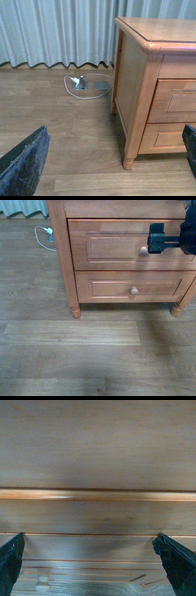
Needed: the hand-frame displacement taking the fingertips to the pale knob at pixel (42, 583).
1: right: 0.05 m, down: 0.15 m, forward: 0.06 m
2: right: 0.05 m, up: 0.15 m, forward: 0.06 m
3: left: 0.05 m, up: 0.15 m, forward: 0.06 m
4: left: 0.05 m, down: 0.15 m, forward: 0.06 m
4
